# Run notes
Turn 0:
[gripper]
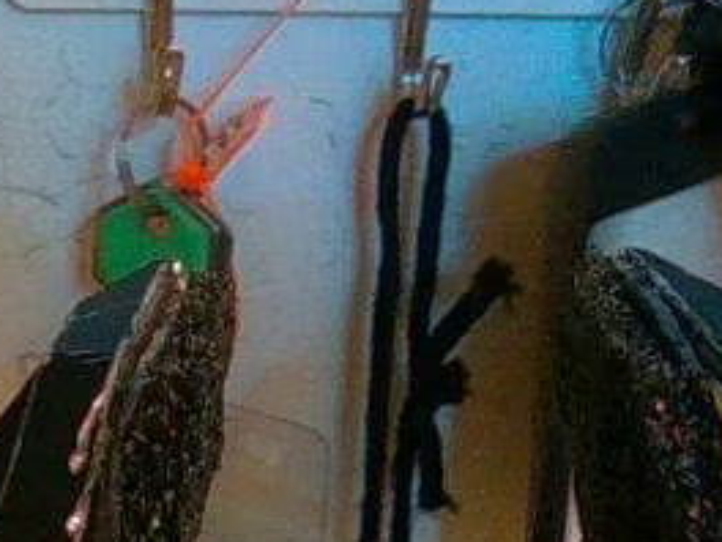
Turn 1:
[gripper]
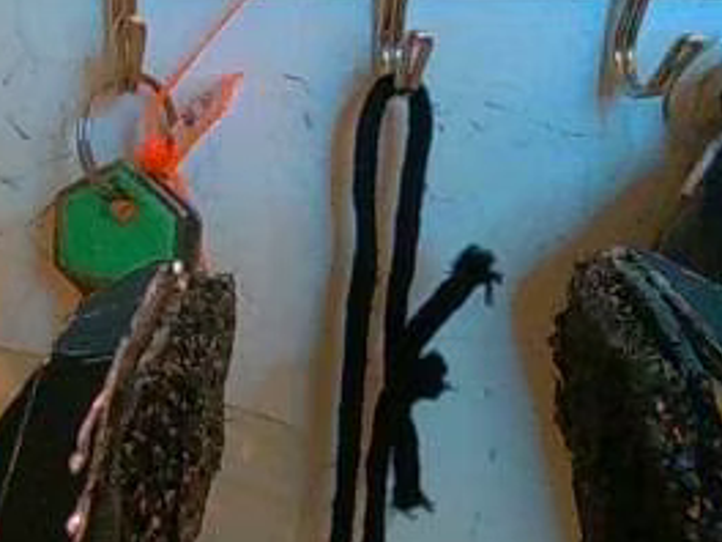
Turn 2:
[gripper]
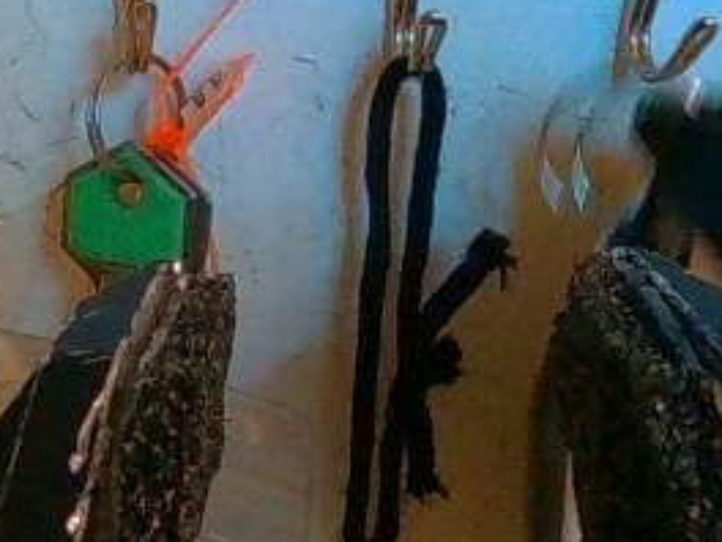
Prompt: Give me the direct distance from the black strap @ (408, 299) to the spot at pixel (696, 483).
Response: roughly 2.8 in

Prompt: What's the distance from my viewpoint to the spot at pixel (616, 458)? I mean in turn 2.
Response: roughly 3.6 in

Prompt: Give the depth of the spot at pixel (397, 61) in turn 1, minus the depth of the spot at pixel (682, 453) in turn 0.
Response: 2.2 in

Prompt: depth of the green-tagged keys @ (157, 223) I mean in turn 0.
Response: roughly 5.6 in

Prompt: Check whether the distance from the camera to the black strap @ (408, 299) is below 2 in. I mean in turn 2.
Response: no

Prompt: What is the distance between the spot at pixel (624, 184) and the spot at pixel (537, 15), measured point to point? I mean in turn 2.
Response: roughly 1.0 in

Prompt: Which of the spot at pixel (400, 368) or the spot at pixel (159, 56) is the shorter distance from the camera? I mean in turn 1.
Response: the spot at pixel (159, 56)

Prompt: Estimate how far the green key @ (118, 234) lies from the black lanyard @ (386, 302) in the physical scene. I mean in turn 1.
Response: roughly 1.5 in

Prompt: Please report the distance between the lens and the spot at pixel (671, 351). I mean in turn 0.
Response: roughly 3.4 in

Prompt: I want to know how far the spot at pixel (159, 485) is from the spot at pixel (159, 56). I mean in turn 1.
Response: roughly 2.6 in

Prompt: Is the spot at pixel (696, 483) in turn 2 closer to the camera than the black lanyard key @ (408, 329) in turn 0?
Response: yes

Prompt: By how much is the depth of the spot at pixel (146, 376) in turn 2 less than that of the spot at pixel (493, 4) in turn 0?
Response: 2.2 in

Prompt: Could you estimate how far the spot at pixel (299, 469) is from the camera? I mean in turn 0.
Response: roughly 6.4 in

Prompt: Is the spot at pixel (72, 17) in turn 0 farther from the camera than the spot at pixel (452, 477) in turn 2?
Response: no

